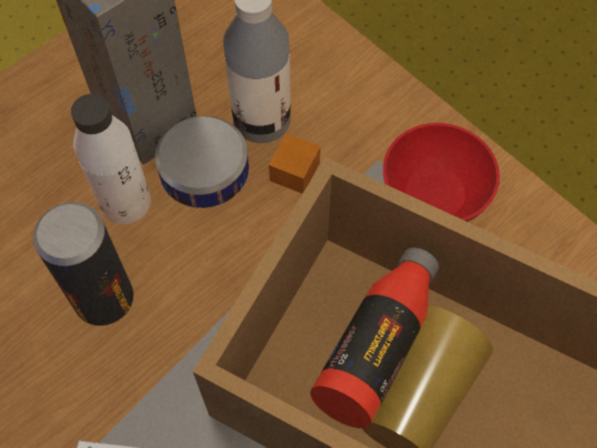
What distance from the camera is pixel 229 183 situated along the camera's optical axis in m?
0.77

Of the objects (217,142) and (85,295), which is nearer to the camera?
(85,295)

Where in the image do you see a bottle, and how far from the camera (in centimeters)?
(258,71), 72.6 centimeters

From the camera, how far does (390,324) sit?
2.009 ft

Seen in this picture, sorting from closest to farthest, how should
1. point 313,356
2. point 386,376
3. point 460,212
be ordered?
point 386,376, point 313,356, point 460,212

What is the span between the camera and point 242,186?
797mm

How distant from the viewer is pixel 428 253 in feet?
2.17

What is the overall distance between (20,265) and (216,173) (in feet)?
0.64

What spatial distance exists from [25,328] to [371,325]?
317mm

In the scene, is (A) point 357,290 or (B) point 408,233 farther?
(A) point 357,290

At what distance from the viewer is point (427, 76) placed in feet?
6.46

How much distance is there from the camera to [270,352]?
723mm

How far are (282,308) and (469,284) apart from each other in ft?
0.52

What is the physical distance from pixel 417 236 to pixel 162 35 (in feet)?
0.87

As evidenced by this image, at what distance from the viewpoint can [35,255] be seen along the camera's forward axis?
771 mm

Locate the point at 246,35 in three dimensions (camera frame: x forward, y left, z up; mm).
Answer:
(704, 43, 156)

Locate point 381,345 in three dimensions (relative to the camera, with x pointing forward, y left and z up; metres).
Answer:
(0.603, -0.059, -0.086)

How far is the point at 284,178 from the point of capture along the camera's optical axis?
0.79 meters
